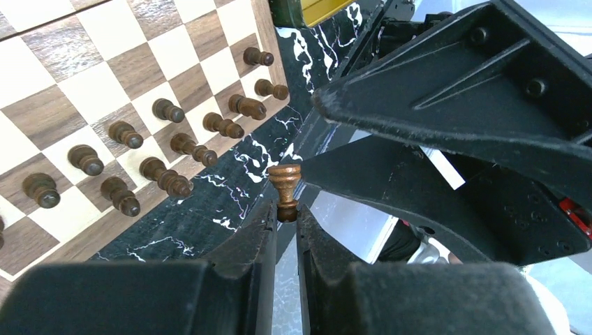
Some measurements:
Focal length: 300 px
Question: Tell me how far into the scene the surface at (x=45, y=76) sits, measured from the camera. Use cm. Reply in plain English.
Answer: Relative to the camera, the surface at (x=45, y=76) sits at a depth of 17 centimeters.

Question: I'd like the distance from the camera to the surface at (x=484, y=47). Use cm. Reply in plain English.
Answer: Relative to the camera, the surface at (x=484, y=47) sits at a depth of 12 centimeters.

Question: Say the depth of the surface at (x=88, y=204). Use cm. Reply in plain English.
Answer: In camera coordinates, the surface at (x=88, y=204) has a depth of 21 centimeters.

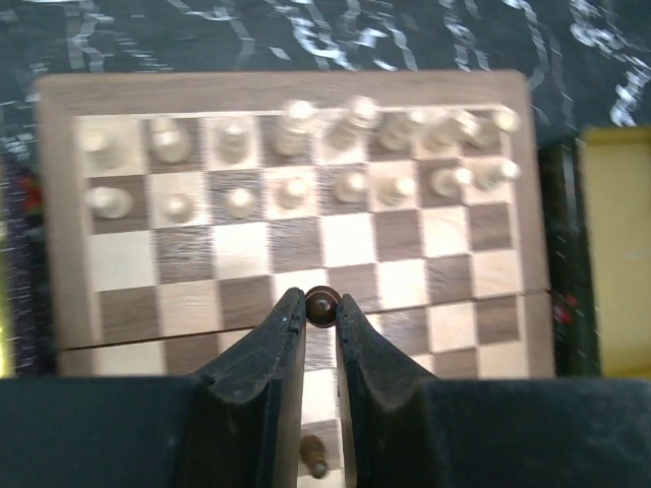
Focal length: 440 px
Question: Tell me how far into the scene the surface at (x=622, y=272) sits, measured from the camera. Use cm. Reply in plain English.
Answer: Relative to the camera, the surface at (x=622, y=272) sits at a depth of 32 centimeters.

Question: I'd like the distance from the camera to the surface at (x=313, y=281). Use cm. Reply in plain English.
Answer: Relative to the camera, the surface at (x=313, y=281) sits at a depth of 25 centimeters.

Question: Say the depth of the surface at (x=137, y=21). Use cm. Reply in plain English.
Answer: In camera coordinates, the surface at (x=137, y=21) has a depth of 26 centimeters.

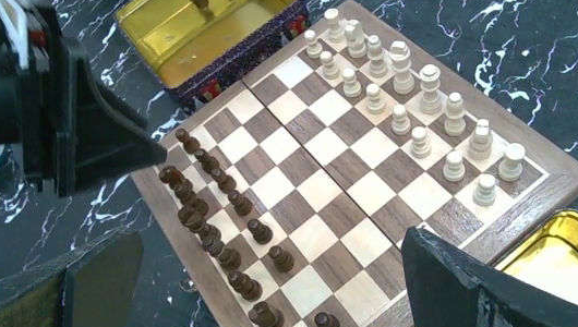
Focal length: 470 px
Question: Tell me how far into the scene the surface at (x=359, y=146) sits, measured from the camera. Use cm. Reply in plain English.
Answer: Relative to the camera, the surface at (x=359, y=146) sits at a depth of 40 centimeters.

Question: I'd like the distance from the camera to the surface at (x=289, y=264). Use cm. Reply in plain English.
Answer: Relative to the camera, the surface at (x=289, y=264) sits at a depth of 36 centimeters.

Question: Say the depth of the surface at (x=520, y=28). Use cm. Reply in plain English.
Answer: In camera coordinates, the surface at (x=520, y=28) has a depth of 44 centimeters.

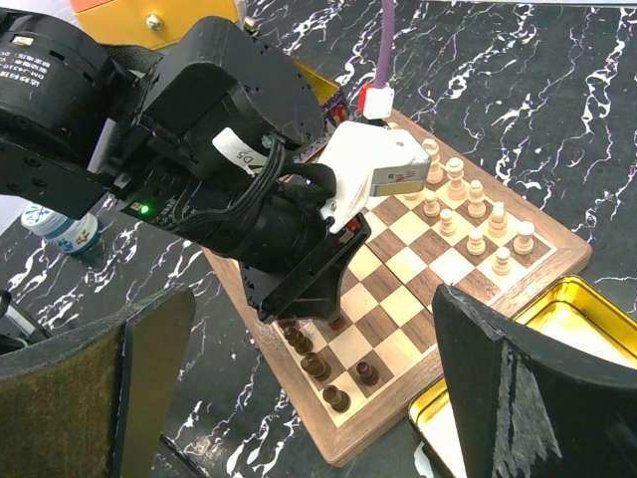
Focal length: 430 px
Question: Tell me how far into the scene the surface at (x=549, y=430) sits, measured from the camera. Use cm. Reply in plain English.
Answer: Relative to the camera, the surface at (x=549, y=430) sits at a depth of 7 centimeters.

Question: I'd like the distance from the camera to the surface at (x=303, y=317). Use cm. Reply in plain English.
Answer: Relative to the camera, the surface at (x=303, y=317) sits at a depth of 34 centimeters.

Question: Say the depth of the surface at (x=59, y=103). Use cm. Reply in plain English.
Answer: In camera coordinates, the surface at (x=59, y=103) has a depth of 19 centimeters.

